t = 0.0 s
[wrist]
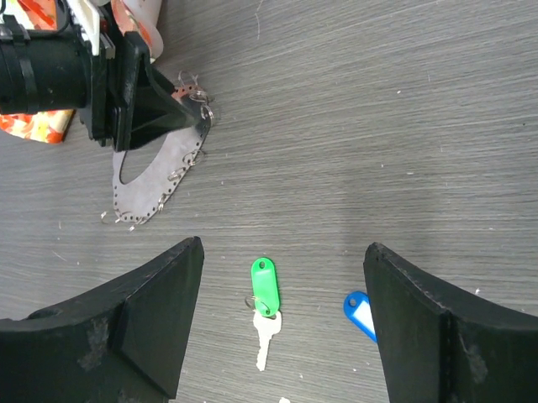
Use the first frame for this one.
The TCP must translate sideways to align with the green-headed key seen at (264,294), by 1.7 centimetres to the left.
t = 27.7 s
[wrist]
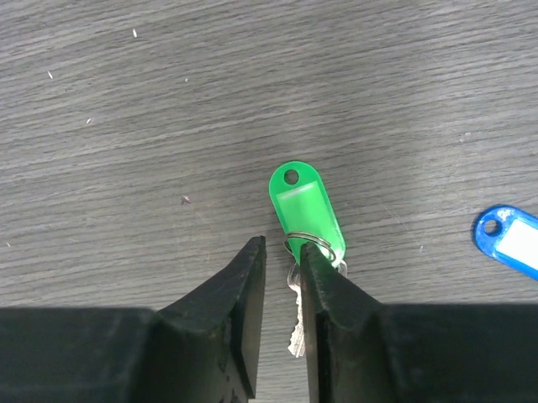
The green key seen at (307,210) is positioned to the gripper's right.
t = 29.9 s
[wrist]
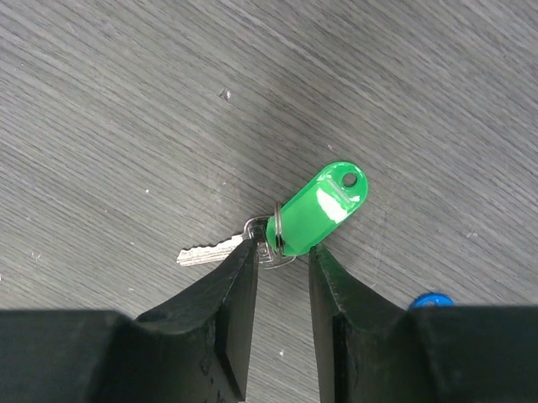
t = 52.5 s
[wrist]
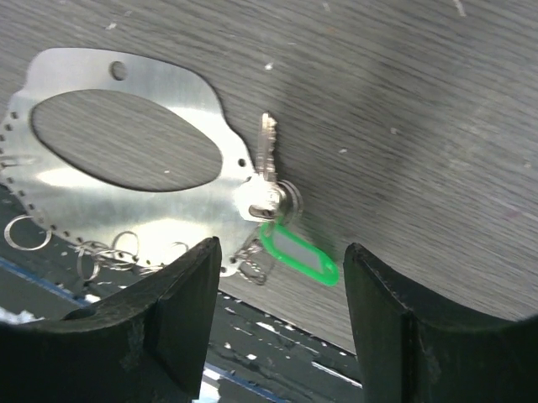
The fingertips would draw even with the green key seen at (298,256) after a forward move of 2.0 centimetres.
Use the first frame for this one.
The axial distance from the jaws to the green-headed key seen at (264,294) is 5.7 centimetres.
